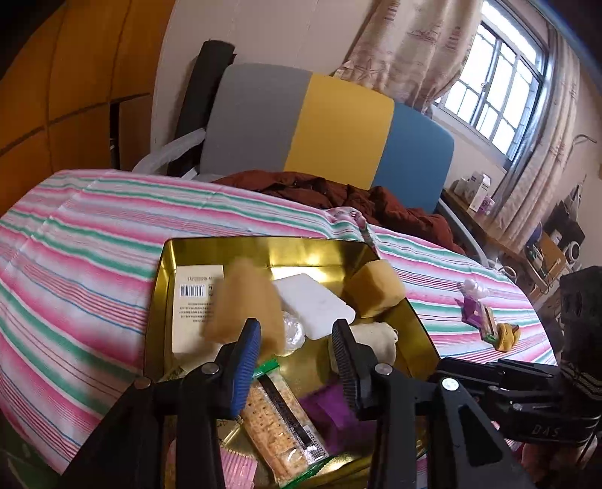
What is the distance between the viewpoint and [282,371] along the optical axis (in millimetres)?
210

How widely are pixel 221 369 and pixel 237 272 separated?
139 millimetres

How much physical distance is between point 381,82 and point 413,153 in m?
0.398

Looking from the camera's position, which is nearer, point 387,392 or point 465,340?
point 387,392

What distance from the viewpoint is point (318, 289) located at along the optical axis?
0.849 feet

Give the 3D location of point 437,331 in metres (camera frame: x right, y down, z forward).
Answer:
(0.225, 0.110, 0.308)

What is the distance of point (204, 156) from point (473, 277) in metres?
1.079

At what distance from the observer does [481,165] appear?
106.0 centimetres

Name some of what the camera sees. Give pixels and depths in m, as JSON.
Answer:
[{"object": "barcoded white box", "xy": [194, 304], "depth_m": 0.184}, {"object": "cracker packet", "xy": [280, 421], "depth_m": 0.150}]

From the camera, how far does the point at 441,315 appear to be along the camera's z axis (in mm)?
341

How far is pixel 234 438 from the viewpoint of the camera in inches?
5.78

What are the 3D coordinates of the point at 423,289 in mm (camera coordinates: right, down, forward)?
(234, 50, 375)

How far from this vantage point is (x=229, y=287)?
0.197m

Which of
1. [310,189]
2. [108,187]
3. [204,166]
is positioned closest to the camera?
[108,187]

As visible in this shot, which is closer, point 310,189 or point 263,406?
point 263,406

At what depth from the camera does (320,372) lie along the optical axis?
0.718 feet

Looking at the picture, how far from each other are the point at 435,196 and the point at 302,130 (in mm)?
688

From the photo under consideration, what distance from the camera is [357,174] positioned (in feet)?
2.938
